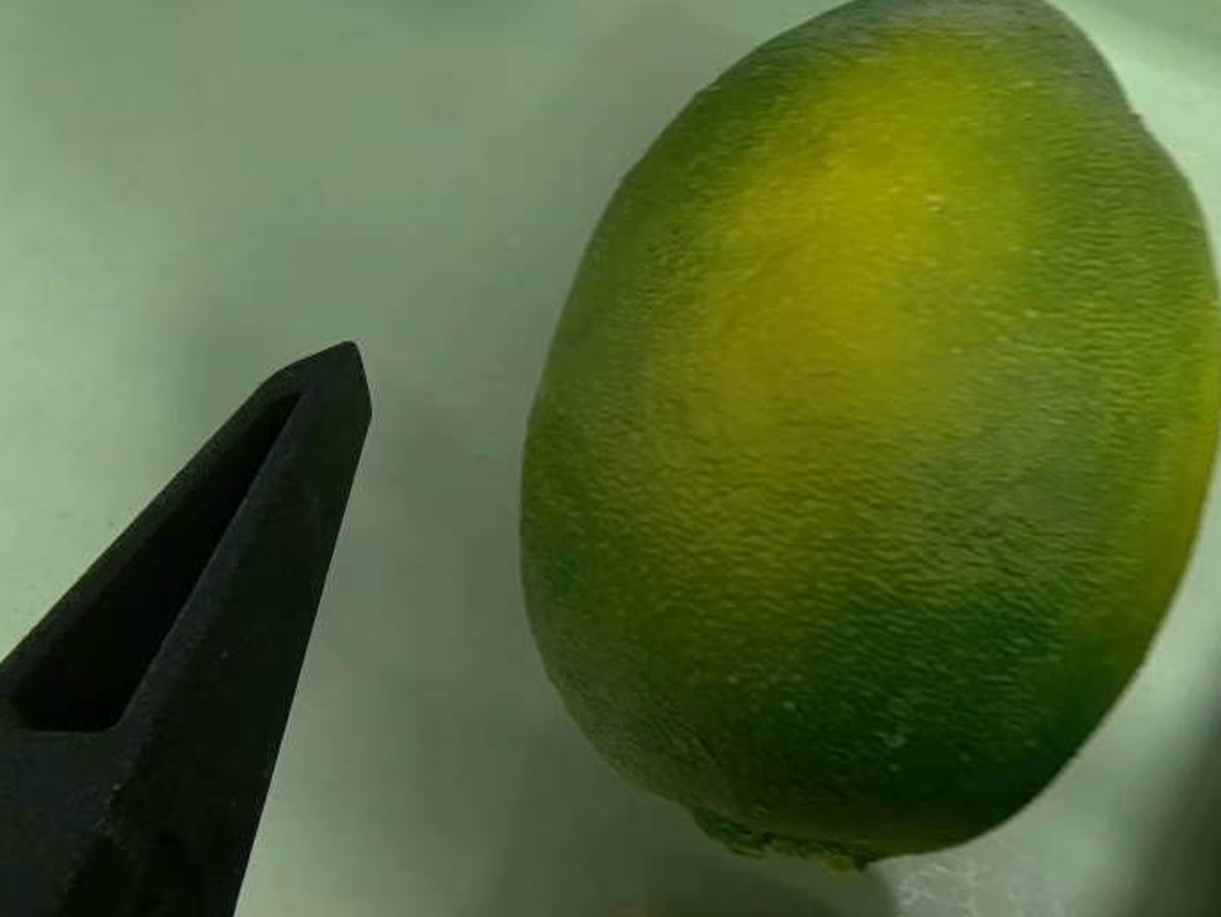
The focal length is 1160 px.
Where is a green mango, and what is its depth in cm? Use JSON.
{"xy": [873, 422], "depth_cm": 8.9}
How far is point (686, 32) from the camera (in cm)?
14.9
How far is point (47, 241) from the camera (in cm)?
14.9
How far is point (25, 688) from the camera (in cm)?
7.6
